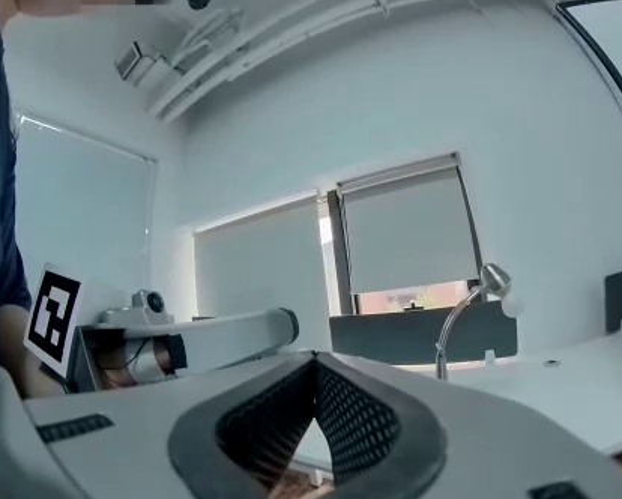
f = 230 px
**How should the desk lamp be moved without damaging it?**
Hold it low and lift gently.

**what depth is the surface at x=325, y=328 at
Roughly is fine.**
1.3 meters

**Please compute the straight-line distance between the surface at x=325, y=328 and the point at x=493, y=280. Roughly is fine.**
1.1 meters

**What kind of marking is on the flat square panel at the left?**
It has a black and white blocky square pattern, like a fiducial tag.

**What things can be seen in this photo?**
There are gripper fingers, a robot arm, a black and white tag, a desk lamp, windows with blinds, a whiteboard, ceiling pipes and part of a person.

